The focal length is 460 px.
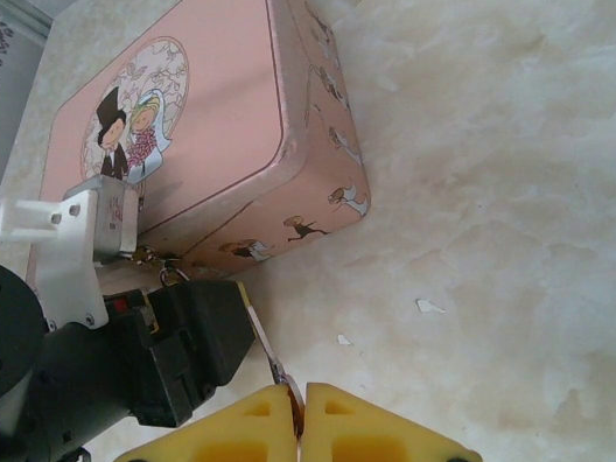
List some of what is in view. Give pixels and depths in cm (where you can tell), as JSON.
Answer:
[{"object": "pink tin", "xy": [210, 104], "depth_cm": 26.1}, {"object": "key", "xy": [271, 361]}, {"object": "padlock", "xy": [163, 273], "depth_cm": 28.6}]

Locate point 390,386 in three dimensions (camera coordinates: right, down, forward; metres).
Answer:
(0.043, 0.081, 0.239)

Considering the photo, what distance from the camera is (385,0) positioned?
328mm

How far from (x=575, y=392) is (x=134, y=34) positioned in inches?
22.61

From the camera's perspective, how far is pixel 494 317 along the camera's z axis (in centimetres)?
22.1

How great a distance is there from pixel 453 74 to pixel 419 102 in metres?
0.025

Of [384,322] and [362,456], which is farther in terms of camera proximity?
[384,322]

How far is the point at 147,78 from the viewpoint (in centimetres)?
31.5

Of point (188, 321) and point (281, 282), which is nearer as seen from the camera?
point (188, 321)

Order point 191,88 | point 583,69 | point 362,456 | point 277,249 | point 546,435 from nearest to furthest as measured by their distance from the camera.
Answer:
1. point 362,456
2. point 546,435
3. point 583,69
4. point 191,88
5. point 277,249

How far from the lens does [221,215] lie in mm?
247

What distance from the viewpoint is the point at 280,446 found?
0.220ft

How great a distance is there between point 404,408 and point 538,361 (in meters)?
0.068

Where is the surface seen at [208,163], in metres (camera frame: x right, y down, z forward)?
(-0.054, -0.036, 0.245)

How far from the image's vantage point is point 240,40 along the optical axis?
0.863ft

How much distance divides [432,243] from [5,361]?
0.657 feet

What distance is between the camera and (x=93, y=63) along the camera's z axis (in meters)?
0.601

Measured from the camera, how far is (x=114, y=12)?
2.013ft
